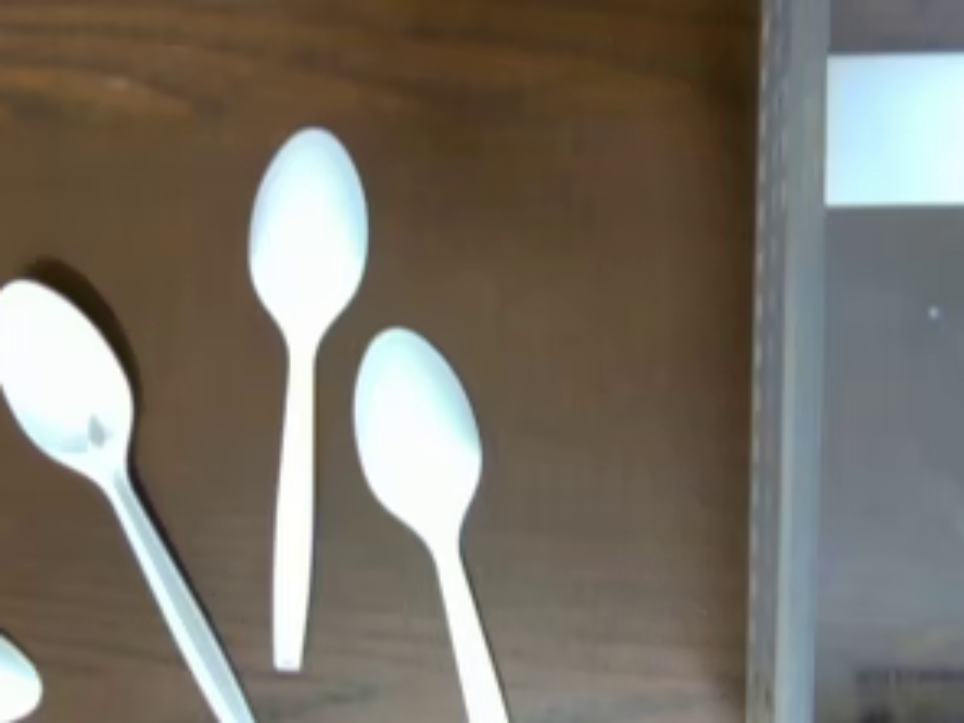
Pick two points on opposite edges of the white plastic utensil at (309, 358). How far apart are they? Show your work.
True size ≈ 14.4 cm
Endpoints: (309, 128), (309, 587)
Size in pixels = 587 − 128 = 459 px
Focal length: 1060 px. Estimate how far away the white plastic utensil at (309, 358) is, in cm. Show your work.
Distance from the camera = focal length × true size / size in pixels = 1060 × 14.4 / 459 = 33.3 cm
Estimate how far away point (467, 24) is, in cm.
32.7
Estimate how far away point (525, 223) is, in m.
0.33
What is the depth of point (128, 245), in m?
0.34
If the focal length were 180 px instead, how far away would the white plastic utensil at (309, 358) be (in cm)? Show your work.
Distance from the camera = focal length × true size / size in pixels = 180 × 14.4 / 459 = 5.6 cm
